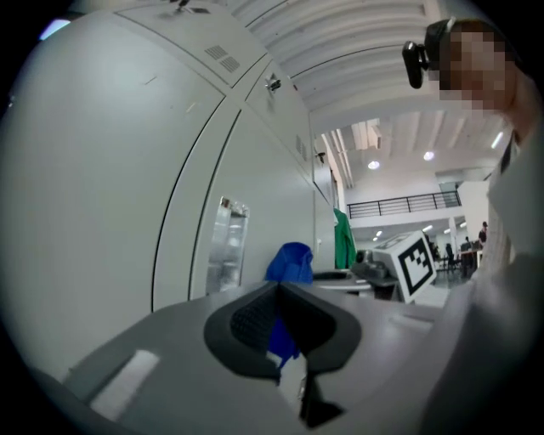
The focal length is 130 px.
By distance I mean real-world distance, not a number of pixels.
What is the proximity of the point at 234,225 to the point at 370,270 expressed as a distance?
17.5 centimetres

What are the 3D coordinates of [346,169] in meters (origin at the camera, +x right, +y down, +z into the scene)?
(3.010, -2.011, 4.707)

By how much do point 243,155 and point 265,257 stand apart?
14.8cm

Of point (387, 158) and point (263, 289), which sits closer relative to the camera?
point (263, 289)

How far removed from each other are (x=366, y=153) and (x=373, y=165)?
68.0 centimetres

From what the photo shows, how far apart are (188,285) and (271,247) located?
124 mm

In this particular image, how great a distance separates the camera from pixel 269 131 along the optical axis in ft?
0.724

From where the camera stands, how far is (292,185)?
0.892ft

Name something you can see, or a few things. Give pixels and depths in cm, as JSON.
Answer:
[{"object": "cloth", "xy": [289, 258], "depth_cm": 15.6}]

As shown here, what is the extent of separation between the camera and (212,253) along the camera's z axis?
117mm

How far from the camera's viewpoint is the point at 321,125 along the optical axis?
1295 mm

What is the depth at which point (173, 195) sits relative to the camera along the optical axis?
0.304 feet

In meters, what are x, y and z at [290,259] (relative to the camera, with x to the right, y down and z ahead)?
(0.021, 0.052, 0.155)

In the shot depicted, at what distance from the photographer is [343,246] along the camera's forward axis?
1.161 m

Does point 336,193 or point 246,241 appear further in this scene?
point 336,193

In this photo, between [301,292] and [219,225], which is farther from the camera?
[219,225]

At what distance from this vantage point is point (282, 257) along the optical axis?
156mm

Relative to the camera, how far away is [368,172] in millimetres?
4932
